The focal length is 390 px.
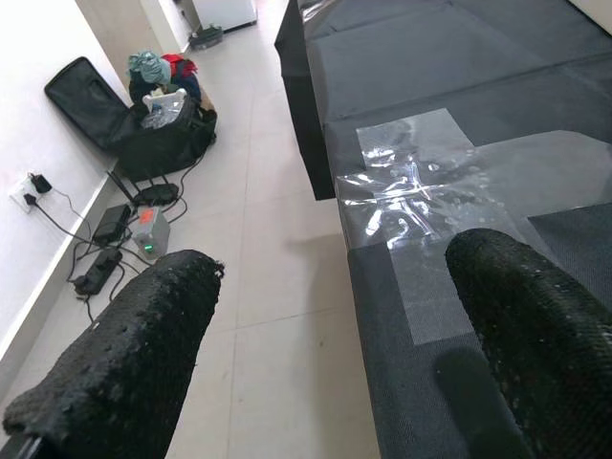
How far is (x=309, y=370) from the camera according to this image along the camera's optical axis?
3.115 feet

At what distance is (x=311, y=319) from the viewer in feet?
3.467

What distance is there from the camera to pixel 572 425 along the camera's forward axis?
0.061 meters

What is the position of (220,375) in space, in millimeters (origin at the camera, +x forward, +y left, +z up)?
(1009, 206, -354)

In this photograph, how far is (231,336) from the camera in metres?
1.091

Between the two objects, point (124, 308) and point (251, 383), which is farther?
point (251, 383)

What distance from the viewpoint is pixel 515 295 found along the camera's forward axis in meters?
0.074

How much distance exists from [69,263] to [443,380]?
5.453 feet

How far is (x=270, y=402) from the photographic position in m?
0.920

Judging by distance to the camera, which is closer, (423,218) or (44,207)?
(423,218)

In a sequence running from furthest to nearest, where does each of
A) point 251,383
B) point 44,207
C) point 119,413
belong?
point 44,207 > point 251,383 > point 119,413

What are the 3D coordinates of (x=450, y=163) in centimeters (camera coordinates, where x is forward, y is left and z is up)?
(20.0, -7.7, 3.7)

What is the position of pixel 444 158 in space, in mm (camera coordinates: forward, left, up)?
(205, -75, 41)

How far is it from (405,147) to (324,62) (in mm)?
186

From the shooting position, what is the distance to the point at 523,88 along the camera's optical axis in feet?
0.777

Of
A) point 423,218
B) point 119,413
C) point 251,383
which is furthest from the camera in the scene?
point 251,383

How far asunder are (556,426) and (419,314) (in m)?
0.076

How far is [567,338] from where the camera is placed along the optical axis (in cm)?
6.1

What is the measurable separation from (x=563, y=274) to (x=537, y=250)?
0.085m

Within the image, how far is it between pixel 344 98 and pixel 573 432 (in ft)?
0.897

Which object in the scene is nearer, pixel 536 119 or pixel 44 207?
pixel 536 119

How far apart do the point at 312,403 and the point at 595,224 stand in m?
0.840

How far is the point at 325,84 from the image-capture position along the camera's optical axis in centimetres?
33.1
